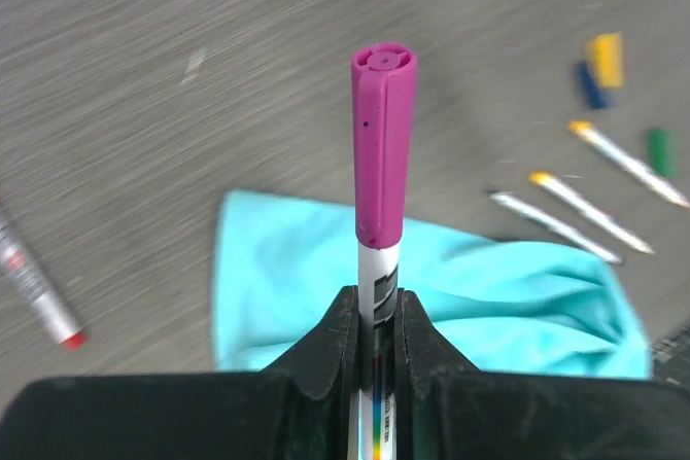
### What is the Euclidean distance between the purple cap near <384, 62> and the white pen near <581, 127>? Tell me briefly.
Straight line: 323 millimetres.

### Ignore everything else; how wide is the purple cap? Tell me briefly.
Just about 11 millimetres.

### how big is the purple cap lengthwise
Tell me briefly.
That's around 41 millimetres.

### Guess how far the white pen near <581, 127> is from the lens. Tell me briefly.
Looks like 352 millimetres.

